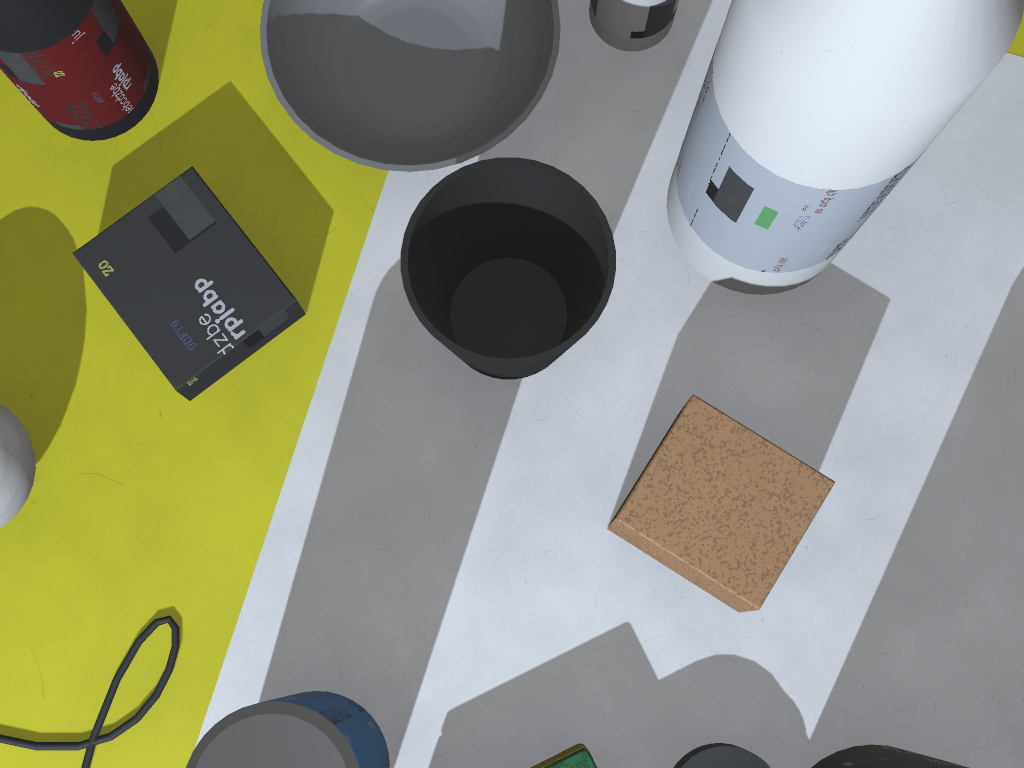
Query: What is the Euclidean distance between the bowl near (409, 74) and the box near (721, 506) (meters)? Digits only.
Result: 0.261
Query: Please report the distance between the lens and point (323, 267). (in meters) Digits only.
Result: 0.660
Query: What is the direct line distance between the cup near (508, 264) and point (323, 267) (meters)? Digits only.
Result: 0.088
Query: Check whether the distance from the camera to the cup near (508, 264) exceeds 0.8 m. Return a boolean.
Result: false
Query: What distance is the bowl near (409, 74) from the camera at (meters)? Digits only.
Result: 0.673
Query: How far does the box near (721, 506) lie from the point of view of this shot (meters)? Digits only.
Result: 0.585
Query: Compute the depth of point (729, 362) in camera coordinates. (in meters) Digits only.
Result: 0.651
